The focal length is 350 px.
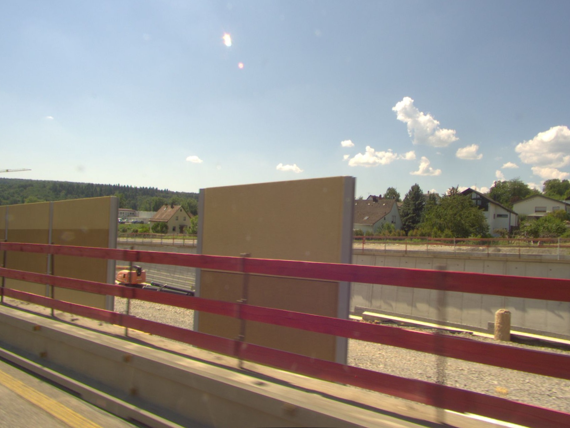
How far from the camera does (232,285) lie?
1027cm

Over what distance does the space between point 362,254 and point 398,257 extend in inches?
127

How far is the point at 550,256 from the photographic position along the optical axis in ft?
75.8

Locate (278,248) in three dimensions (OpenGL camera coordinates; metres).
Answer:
(-0.16, -0.89, -9.43)

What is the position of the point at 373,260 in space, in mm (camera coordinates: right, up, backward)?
(7727, -3844, -30127)

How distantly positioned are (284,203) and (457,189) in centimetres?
6562

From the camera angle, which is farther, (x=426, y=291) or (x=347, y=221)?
(x=426, y=291)

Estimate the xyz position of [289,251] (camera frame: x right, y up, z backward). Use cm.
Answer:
(12, -95, -922)

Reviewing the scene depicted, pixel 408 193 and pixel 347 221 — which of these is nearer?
pixel 347 221

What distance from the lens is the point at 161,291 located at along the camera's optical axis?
30406mm

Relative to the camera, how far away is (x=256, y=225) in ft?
32.3

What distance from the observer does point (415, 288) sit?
2779cm

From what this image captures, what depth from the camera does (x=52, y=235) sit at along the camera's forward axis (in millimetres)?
16694

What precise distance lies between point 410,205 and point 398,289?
47.4 m

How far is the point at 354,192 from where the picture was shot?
27.7 ft

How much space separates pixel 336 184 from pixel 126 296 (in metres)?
28.5

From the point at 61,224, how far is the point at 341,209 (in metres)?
13.9

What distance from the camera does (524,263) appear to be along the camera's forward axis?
24.2 m

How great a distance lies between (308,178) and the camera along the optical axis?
8987mm

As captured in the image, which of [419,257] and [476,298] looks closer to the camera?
[476,298]

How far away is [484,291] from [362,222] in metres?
38.5

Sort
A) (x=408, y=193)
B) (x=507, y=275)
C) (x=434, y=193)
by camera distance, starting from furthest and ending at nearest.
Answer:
1. (x=408, y=193)
2. (x=434, y=193)
3. (x=507, y=275)

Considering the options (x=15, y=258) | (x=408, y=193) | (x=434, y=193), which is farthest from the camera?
(x=408, y=193)
